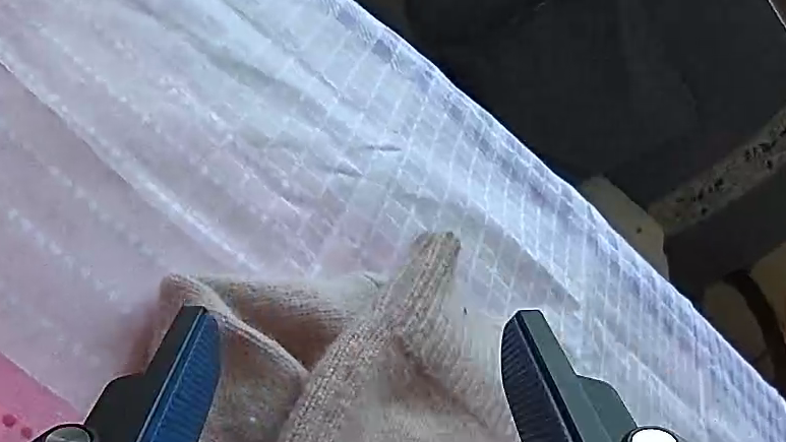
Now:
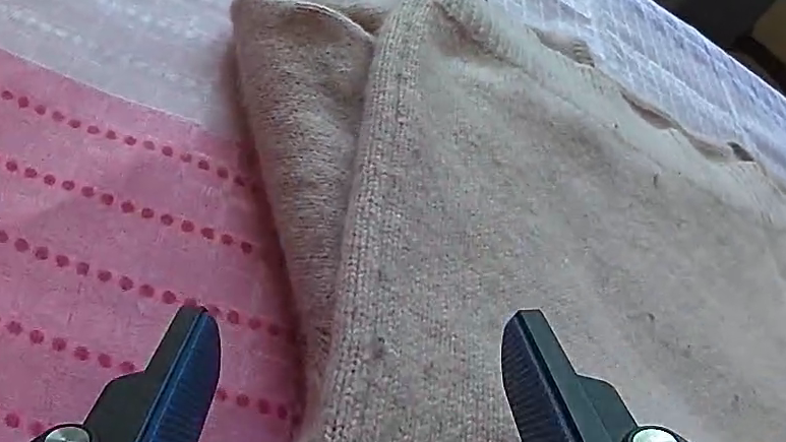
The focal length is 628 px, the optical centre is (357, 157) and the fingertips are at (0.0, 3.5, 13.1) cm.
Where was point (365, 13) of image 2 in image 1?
[314, 321]
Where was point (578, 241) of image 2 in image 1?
out of view
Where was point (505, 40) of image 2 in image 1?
[470, 374]
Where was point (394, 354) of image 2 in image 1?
out of view
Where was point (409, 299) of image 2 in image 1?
out of view
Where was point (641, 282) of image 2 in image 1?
out of view
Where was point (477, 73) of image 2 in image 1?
[414, 426]
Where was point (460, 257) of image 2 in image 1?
out of view
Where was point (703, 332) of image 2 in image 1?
out of view
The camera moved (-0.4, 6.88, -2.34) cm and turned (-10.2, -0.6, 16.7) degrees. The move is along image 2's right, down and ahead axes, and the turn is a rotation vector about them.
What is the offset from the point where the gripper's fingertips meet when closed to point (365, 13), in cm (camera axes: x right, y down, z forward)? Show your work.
Match in image 1: (314, 321)
Lens distortion: small
Without the rotation = (314, 321) rotated by (10.2, 0.6, -16.7) degrees = (353, 211)
Parallax in y = 211 - 13 = 198 px
Pixels from centre = 211 - 157 = 54 px
Depth = (focal length * move down - pixels from centre * move ahead) / parallax = (628 * 6.88 - 54 * (-2.34)) / 198 = (4320.64 - (-126.36)) / 198 = 4447 / 198 = 22.5 cm
Right of the camera = (x - centre x) * depth / focal length = (365 - 357) * 22.5 / 628 = 0.3 cm
Down from the camera = (y - centre y) * depth / focal length = (13 - 157) * 22.5 / 628 = -5.2 cm
From the fingertips = (right, down, depth) - fingertips = (0.3, -5.2, 22.5) - (0.0, 3.5, 13.1) = (0.3, -8.7, 9.4) cm
Is that point where the fingertips would close? no
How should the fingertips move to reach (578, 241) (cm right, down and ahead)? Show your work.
Match in image 1: out of view, so can't triangulate
Depth: about 18.9 cm
Right of the camera: about 7.0 cm
Down from the camera: about 2.7 cm
From the fingertips = (right, down, depth) - fingertips = (7.0, 2.7, 18.9) - (0.0, 3.5, 13.1) = (7.0, -0.8, 5.8) cm
Is that point where the fingertips would close? no
